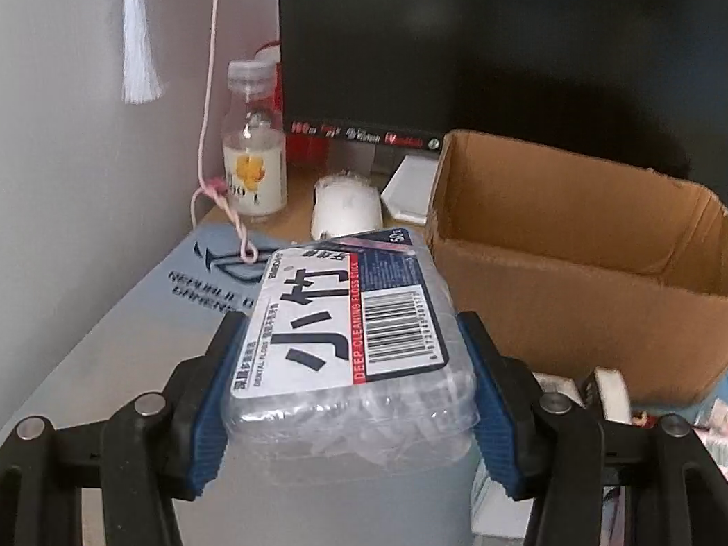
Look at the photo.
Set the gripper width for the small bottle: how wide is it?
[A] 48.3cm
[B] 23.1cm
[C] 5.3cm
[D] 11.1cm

[C] 5.3cm

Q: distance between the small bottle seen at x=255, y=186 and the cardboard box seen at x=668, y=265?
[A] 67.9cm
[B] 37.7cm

[B] 37.7cm

